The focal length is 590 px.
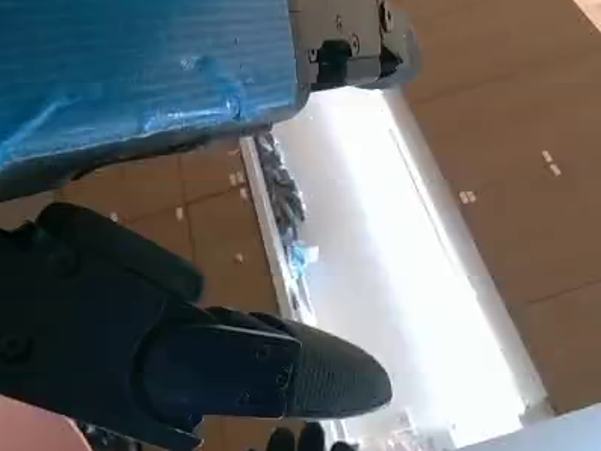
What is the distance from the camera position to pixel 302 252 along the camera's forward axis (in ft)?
7.930

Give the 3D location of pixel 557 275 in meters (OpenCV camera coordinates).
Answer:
(0.878, 0.170, 1.996)

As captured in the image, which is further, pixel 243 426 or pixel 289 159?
pixel 289 159

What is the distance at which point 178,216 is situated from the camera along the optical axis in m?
2.361

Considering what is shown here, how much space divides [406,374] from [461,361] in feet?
0.642

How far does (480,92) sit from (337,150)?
0.654 metres

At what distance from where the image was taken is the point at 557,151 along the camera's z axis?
222.8 centimetres

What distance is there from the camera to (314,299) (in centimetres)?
232.2

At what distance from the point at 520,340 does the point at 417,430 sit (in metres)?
0.461

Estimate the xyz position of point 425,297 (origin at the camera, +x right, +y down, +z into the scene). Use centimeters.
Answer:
(46.6, 27.2, 220.6)

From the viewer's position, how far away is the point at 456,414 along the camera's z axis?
1.984m

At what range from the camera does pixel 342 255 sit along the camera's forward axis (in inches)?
94.00

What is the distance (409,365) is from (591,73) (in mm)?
1393

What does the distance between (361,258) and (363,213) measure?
208mm

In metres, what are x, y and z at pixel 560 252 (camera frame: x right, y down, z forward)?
(0.903, 0.095, 2.031)

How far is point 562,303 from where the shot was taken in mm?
1946

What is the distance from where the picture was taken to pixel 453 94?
2486mm

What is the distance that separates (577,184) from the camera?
2.140 metres

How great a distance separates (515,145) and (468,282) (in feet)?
1.901
